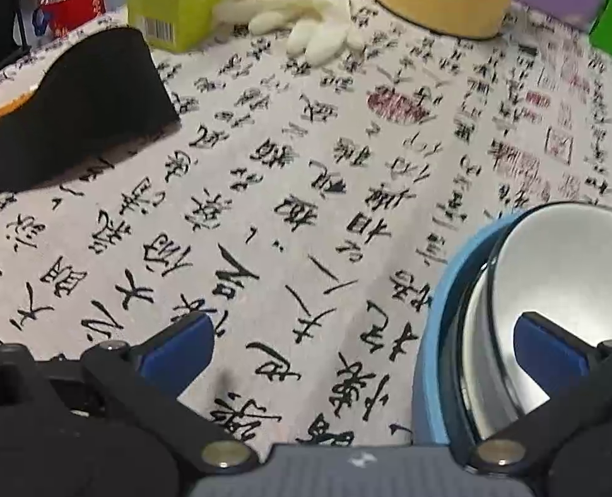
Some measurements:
how far between the calligraphy-print tablecloth at pixel (x=305, y=172) and the white bowl at pixel (x=607, y=286)
In inches, please. Tell me briefly.
approx 6.9 inches
Work out which of the white bowl at pixel (x=607, y=286) and the calligraphy-print tablecloth at pixel (x=305, y=172) is closer to the camera. Tell me briefly.
Should be the white bowl.
distance from camera to point (x=600, y=128), in inches? Tell me briefly.
14.4 inches.
Please give distance of point (x=600, y=128) from point (x=106, y=119). In inches, please. Answer in a sentence.
I get 16.0 inches.
Point (x=106, y=119): less than 6 inches from camera?
no
Is the camera closer to point (x=147, y=479) than to point (x=390, y=267)?
yes
How far does the camera sit from point (x=578, y=121), in inches? Tell me briefly.
Roughly 14.2 inches from the viewpoint.
